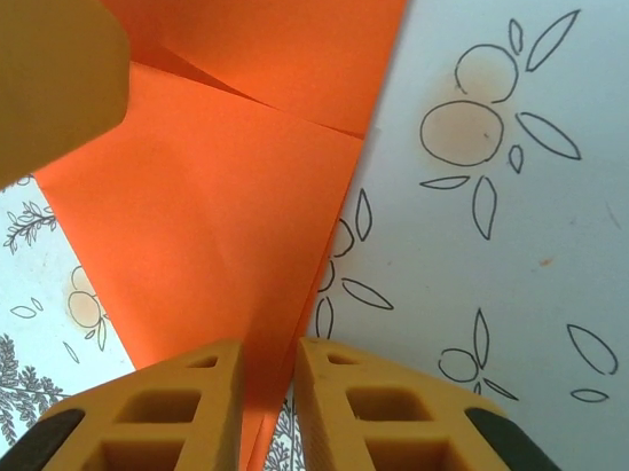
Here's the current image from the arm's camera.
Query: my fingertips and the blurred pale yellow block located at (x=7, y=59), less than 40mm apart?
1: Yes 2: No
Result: 2
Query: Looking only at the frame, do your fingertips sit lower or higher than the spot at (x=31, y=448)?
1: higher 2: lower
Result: 1
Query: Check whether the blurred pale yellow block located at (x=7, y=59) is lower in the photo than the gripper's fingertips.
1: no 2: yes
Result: 1
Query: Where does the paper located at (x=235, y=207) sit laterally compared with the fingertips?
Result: 7mm to the left
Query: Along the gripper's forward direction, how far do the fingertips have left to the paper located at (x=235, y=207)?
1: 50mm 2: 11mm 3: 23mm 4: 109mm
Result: 2
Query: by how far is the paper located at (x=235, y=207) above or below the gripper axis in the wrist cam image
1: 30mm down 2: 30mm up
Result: 2
